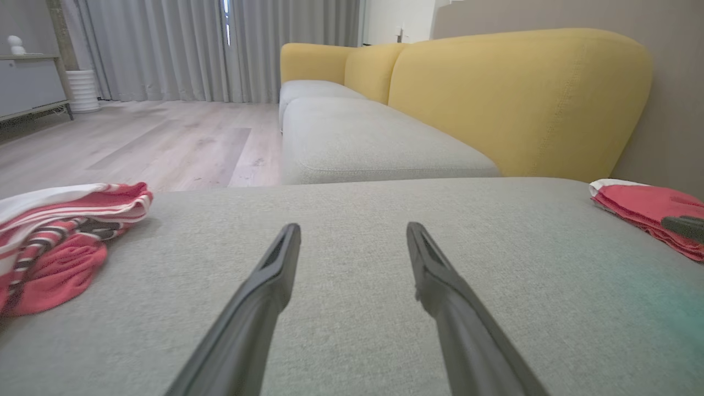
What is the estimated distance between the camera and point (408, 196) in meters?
0.388

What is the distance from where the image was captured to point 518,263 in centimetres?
26.0

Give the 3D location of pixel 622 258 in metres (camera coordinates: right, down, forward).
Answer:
(0.300, 0.054, 0.286)

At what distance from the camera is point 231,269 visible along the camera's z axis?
0.753 ft

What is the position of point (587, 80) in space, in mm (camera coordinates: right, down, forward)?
(531, -293, 581)

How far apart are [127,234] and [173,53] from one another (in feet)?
11.974

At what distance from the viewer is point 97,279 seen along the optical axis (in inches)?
8.29

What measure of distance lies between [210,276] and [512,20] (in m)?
1.423

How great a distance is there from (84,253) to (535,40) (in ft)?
3.164

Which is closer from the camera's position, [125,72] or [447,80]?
[447,80]

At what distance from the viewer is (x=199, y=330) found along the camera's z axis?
17.9 centimetres

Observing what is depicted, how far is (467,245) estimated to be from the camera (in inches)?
10.97

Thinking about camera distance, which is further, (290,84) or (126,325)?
(290,84)

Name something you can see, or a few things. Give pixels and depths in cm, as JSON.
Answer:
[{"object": "yellow sofa backrest", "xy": [516, 99], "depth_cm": 71.3}]

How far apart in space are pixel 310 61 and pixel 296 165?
7.576 ft

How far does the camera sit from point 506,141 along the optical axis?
2.454ft

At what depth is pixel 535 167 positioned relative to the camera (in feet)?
2.263

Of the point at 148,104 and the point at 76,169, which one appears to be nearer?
the point at 76,169
